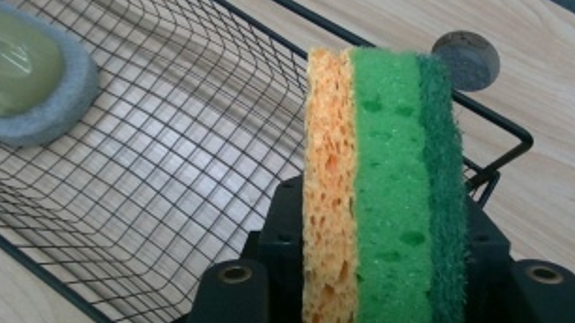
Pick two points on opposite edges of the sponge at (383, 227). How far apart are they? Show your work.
Real size ≈ 2.7 cm
Opposite edges: (303, 226), (464, 228)
Size in pixels = √((464 − 303)² + (228 − 226)²) = 161 px
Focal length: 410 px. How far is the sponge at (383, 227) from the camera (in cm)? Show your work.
Depth = focal length × real size ÷ size in pixels = 410 × 2.7 ÷ 161 = 6.9 cm
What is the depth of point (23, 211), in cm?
24.5
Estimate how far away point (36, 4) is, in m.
0.29
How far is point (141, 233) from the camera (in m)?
0.24
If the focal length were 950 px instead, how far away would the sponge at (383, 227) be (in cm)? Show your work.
Depth = focal length × real size ÷ size in pixels = 950 × 2.7 ÷ 161 = 15.9 cm
